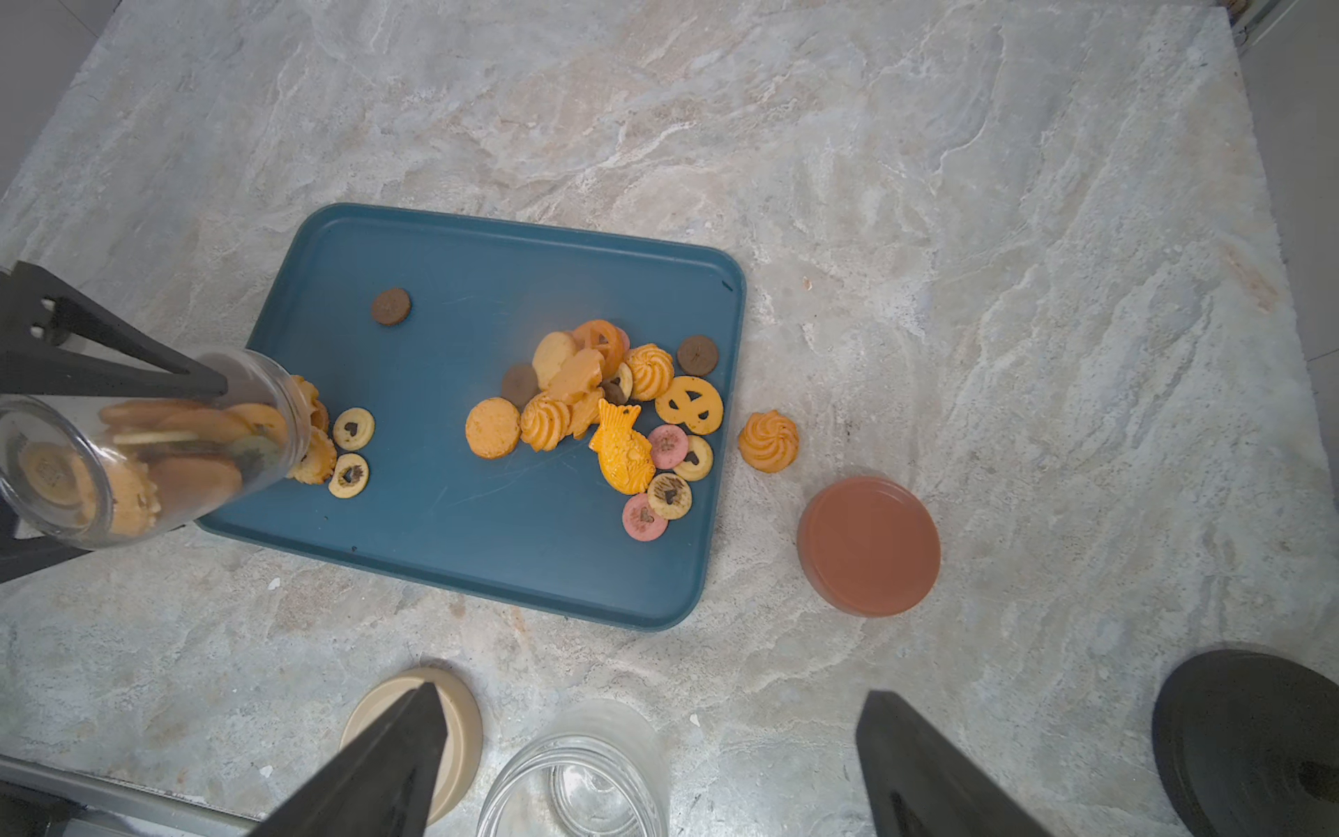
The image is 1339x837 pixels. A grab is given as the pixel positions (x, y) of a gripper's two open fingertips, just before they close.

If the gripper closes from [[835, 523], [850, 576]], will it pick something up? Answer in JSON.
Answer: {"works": false, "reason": "too_narrow"}

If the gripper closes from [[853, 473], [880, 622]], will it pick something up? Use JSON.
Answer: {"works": true}

